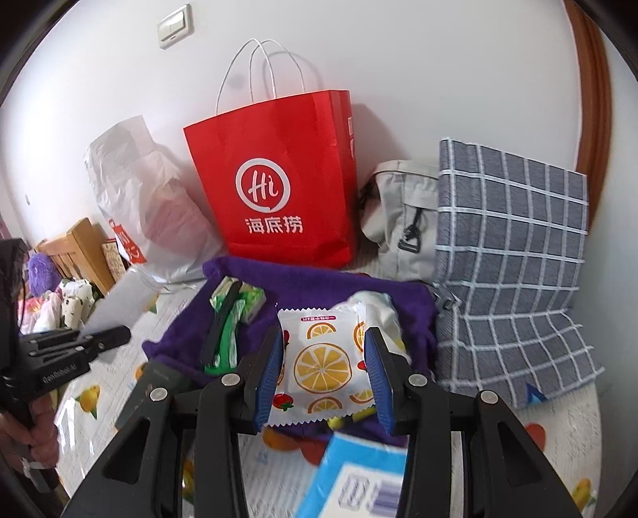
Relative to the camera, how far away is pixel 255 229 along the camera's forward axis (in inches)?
14.88

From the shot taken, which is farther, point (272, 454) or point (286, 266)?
point (286, 266)

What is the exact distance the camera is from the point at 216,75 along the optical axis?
1.022ft

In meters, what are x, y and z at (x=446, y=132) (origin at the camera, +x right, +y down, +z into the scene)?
(0.202, -0.230, 0.323)

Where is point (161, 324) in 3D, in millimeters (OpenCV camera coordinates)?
(-286, 95, 355)

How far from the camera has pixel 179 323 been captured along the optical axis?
31.1 cm

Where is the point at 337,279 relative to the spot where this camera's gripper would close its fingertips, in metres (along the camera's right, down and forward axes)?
(0.018, -0.025, 0.215)

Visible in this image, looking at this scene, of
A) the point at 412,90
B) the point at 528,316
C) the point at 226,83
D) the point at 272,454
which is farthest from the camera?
the point at 226,83

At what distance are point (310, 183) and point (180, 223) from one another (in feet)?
0.787

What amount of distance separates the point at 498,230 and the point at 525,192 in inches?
2.77

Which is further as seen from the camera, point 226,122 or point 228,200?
point 228,200

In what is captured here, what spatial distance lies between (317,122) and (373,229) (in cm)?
17.5

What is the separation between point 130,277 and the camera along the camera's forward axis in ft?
0.578

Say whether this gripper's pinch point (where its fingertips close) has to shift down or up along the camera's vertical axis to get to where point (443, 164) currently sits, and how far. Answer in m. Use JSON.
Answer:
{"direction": "up", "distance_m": 0.156}

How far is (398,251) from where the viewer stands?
338mm

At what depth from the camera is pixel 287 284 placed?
0.367m

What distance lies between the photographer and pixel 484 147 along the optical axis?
21.9 cm

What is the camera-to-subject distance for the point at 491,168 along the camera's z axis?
0.220 metres

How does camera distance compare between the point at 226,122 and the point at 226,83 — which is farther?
the point at 226,83

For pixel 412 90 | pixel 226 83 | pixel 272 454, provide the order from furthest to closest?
pixel 226 83 > pixel 412 90 > pixel 272 454

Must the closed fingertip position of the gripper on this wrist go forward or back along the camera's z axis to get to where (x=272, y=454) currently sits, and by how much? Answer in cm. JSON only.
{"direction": "forward", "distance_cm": 7.3}

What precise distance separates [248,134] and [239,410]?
315mm

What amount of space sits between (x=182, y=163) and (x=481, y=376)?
2.100 feet

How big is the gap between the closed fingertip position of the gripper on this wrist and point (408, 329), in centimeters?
17.6

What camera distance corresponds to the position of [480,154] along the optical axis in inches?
8.66

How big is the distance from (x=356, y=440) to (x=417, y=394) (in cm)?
13.7

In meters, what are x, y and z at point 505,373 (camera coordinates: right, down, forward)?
(0.204, 0.116, 0.203)
